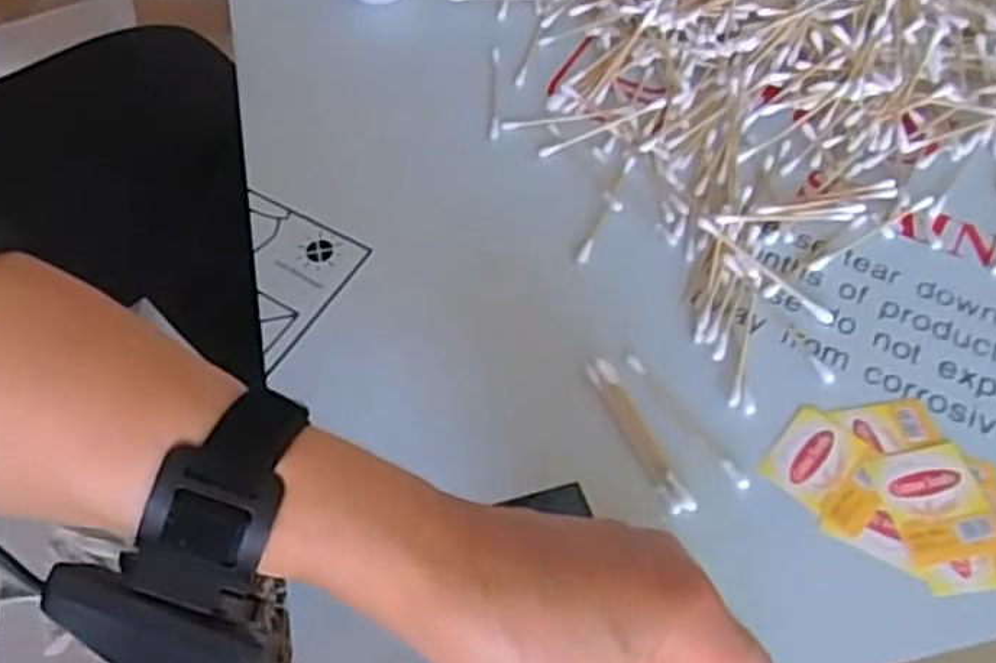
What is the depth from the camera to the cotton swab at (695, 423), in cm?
38.1
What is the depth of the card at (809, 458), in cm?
36.6
